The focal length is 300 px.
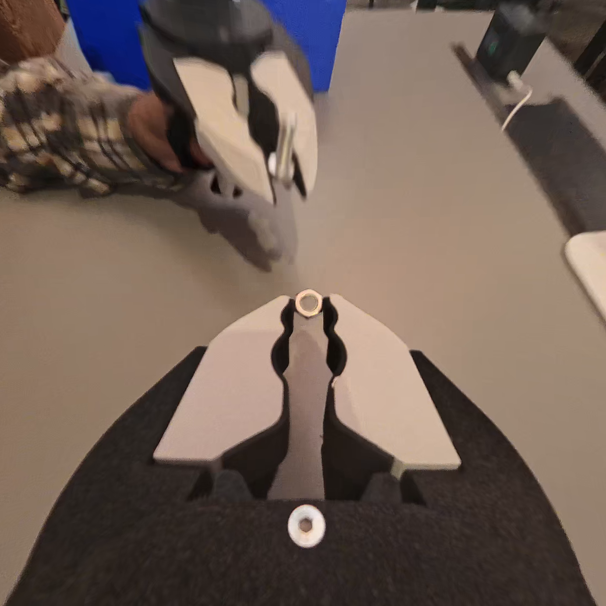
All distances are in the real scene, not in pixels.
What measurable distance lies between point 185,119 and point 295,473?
23.4cm

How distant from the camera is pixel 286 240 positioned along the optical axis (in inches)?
11.65

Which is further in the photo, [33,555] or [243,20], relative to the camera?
[243,20]

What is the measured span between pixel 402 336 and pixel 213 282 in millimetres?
173

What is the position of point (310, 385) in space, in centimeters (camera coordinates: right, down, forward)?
(0.6, 6.5, 22.8)

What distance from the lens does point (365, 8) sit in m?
2.34

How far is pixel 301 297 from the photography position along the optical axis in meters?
0.14

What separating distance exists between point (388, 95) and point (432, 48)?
159mm

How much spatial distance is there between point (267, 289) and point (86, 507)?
0.22 m

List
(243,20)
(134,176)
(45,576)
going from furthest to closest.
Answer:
1. (134,176)
2. (243,20)
3. (45,576)

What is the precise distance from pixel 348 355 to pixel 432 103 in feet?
1.52

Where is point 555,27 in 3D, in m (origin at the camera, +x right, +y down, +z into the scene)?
(1.895, -2.060, 2.325)

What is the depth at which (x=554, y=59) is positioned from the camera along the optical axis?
490 mm

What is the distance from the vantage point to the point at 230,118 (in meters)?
0.17

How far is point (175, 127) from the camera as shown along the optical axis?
18.7cm

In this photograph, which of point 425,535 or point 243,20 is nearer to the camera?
point 425,535

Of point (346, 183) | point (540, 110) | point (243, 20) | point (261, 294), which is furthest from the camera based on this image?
point (540, 110)

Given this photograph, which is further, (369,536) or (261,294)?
(261,294)

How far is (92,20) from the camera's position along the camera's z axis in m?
0.32

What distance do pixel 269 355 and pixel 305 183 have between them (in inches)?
4.52

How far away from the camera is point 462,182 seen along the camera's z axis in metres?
0.35

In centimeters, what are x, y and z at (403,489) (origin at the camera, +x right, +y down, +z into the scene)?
(2.1, 3.9, 5.9)

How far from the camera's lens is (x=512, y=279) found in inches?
11.20
